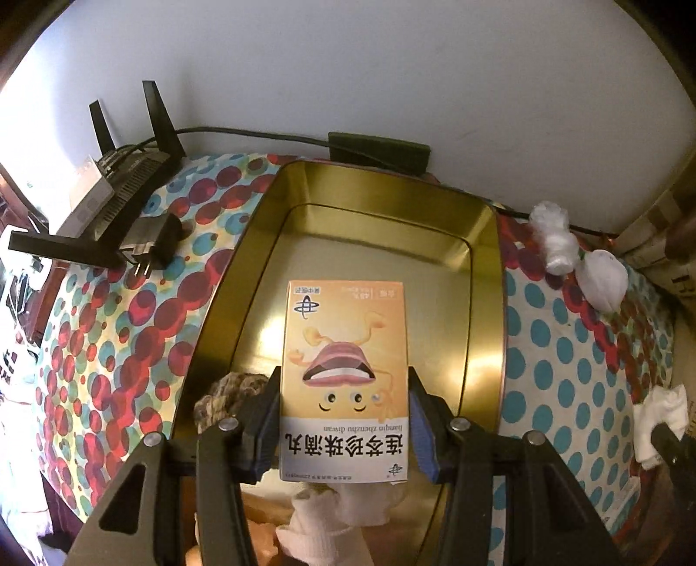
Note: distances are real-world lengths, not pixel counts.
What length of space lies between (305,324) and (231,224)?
0.491 feet

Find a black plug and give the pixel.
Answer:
(152, 244)

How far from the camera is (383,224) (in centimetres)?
20.1

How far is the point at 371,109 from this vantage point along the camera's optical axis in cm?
19.3

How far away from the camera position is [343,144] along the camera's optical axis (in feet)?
0.747

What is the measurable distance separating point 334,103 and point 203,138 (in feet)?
0.527

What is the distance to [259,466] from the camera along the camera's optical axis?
2.61 inches

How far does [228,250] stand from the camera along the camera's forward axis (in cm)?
19.9

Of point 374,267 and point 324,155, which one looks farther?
point 324,155

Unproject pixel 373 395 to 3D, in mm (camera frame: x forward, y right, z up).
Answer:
(97, 11, -37)

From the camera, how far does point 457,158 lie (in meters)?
0.215

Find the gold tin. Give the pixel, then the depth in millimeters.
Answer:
[383, 187], 172 millimeters

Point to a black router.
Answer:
[118, 192]

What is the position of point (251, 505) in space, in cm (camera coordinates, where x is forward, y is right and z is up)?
(12.6, -5.9, -13.2)

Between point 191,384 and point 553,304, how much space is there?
0.276m

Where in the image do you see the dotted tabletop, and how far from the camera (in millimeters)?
[561, 357], 165 millimeters

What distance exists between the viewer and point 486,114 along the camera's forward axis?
0.163m

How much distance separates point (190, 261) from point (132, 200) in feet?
0.363

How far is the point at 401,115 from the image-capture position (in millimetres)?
192

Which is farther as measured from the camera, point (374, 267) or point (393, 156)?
point (393, 156)

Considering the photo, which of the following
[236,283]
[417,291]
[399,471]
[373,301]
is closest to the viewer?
[399,471]
